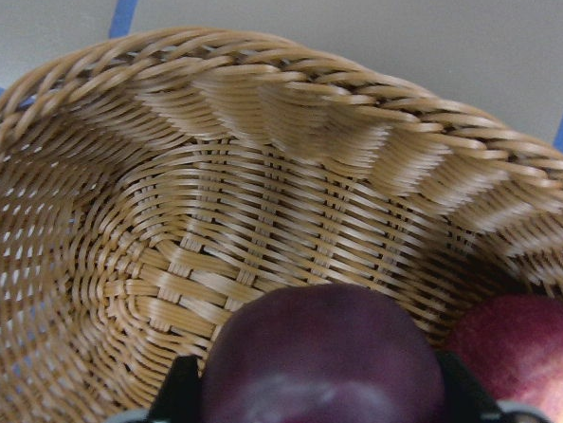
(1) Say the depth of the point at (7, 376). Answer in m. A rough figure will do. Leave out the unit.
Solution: 0.20
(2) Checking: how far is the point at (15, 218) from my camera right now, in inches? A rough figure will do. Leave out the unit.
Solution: 8
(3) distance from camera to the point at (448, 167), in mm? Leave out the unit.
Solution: 173
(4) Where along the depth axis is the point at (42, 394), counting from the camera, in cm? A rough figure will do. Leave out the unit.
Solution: 21
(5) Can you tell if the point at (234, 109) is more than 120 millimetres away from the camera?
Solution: yes
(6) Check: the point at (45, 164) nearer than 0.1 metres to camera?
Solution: no
